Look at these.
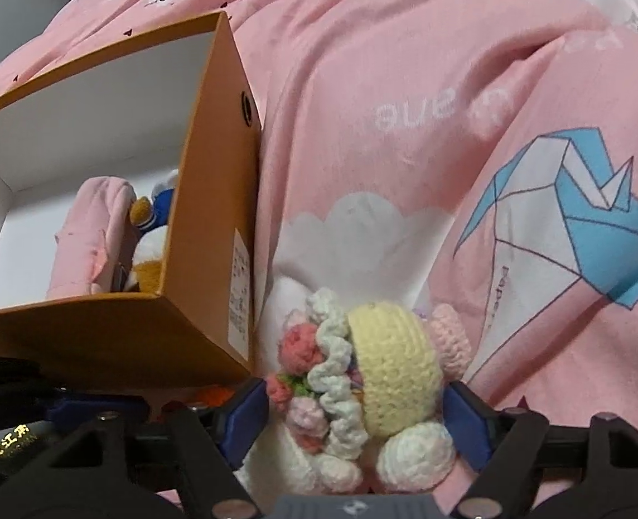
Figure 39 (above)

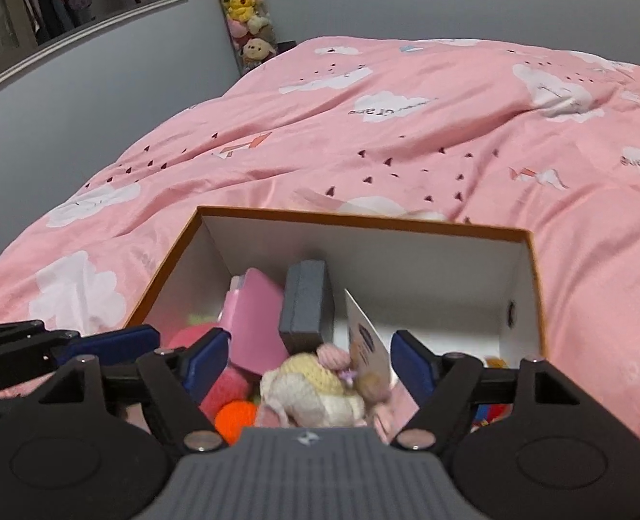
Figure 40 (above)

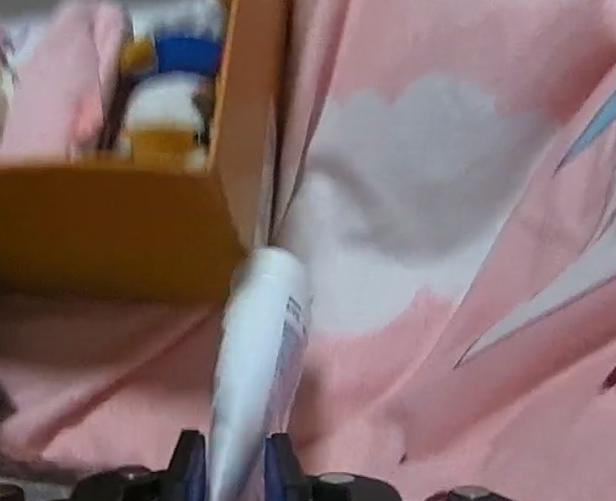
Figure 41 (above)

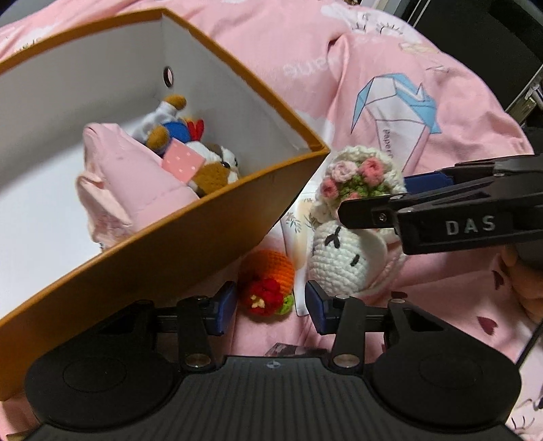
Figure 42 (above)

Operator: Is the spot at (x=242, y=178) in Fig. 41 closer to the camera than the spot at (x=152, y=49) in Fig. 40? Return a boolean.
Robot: true
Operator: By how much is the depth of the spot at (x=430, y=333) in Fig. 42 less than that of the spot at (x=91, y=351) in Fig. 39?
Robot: 0.115 m
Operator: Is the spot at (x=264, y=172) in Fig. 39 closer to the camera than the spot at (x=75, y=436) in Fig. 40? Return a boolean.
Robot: false
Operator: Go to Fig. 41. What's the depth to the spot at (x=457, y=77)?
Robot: 0.237 m
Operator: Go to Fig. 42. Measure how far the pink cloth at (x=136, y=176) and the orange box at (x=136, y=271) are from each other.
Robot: 0.047 m
